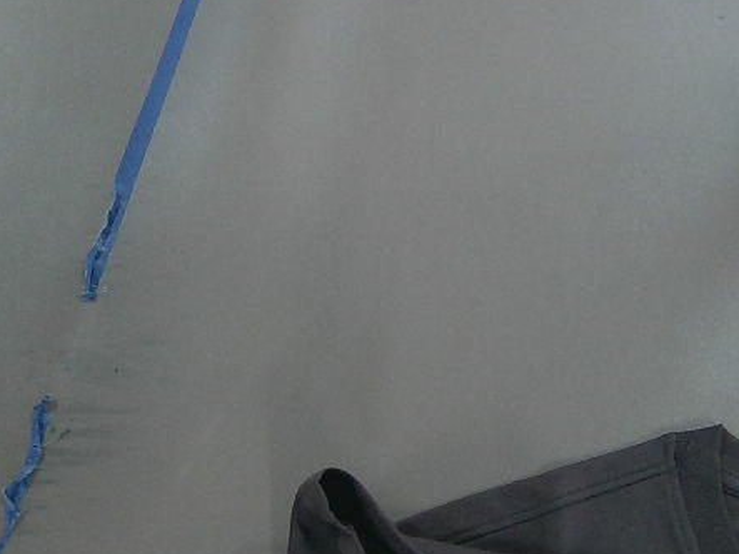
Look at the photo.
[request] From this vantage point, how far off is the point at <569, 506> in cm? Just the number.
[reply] 30.5
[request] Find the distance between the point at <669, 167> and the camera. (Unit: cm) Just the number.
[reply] 37.3
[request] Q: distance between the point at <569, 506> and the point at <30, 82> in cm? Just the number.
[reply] 32.7
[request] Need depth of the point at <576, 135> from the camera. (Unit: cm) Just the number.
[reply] 38.2
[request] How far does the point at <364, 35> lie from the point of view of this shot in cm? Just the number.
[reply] 40.9
